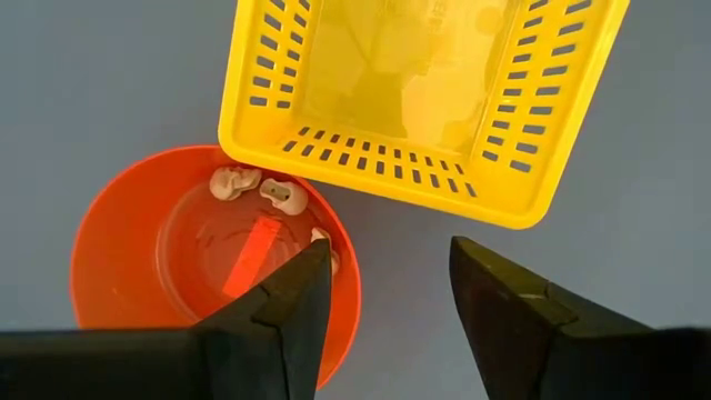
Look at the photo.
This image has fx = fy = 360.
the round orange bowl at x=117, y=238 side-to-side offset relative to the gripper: Left 11.4 centimetres
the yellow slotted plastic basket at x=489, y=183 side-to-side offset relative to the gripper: Right 4.4 centimetres
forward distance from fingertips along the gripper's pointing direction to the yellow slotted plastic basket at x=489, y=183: 4.3 centimetres
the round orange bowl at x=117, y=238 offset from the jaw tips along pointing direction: 4.5 centimetres
